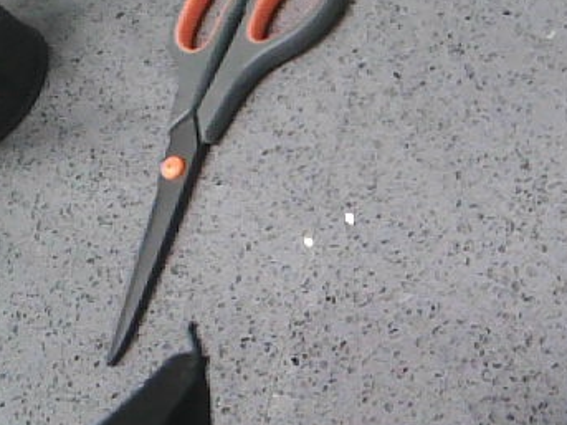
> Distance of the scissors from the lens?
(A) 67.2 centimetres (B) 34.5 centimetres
B
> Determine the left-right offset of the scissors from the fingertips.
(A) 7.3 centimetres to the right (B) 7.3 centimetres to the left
B
